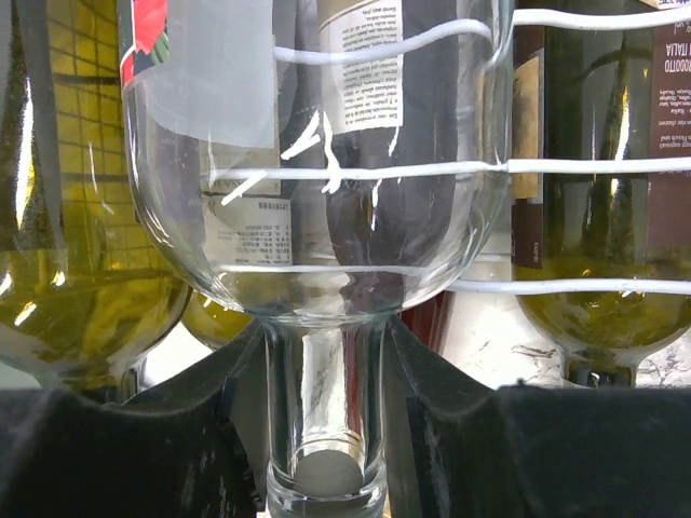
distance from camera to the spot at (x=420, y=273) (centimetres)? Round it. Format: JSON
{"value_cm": 10}
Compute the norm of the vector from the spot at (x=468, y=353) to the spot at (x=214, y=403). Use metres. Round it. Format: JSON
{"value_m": 0.20}
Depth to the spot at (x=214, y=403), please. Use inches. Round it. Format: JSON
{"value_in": 3}
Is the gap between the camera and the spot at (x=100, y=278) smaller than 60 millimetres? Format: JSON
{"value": false}
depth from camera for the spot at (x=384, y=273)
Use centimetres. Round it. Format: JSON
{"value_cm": 10}
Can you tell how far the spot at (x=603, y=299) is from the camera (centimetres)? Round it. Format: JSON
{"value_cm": 16}
